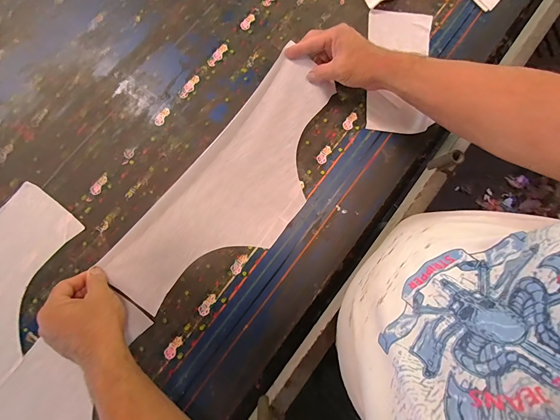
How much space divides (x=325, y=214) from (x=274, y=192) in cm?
9.1

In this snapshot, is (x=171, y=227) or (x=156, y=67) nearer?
(x=171, y=227)

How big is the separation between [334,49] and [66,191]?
0.47 meters

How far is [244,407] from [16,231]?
0.47 m

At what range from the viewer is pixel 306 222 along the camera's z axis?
46.8 centimetres

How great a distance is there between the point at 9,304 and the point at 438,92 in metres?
0.68

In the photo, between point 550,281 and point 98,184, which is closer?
point 550,281

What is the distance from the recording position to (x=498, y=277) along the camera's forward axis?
0.27 meters

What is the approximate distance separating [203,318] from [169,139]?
291 mm

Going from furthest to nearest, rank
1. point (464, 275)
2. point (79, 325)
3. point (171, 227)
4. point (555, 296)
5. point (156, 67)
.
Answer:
point (156, 67) > point (171, 227) > point (79, 325) > point (464, 275) > point (555, 296)

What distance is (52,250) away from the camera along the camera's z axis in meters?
0.44

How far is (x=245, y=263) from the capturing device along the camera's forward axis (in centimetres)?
45.3

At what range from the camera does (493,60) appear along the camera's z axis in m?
0.62

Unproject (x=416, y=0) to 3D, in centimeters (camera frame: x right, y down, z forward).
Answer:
(25.4, -39.1, 54.0)

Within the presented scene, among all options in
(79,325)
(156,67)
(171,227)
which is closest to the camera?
(79,325)

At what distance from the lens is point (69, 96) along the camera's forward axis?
0.48 meters

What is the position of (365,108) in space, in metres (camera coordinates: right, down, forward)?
(0.149, -0.176, 0.501)

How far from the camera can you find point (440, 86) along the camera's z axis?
0.39 meters

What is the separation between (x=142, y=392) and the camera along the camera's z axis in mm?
330

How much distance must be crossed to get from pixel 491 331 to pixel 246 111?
16.87 inches

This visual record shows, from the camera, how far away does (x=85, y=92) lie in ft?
1.60

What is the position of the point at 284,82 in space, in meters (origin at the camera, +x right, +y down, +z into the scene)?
(0.008, -0.216, 0.490)

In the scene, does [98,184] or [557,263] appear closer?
[557,263]
